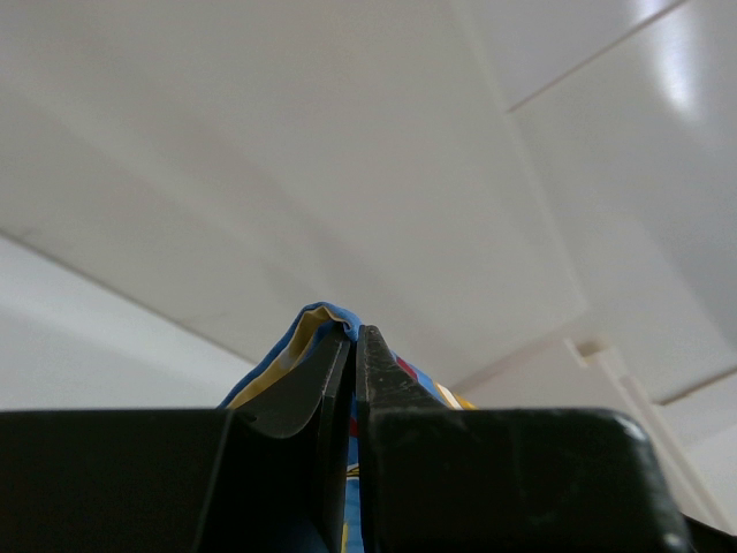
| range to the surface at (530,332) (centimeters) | 89.9 |
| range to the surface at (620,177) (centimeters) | 63.8 |
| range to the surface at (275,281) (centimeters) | 66.0 |
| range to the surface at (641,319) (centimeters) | 94.9 |
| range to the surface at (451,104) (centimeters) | 50.6 |
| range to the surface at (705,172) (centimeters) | 66.2 |
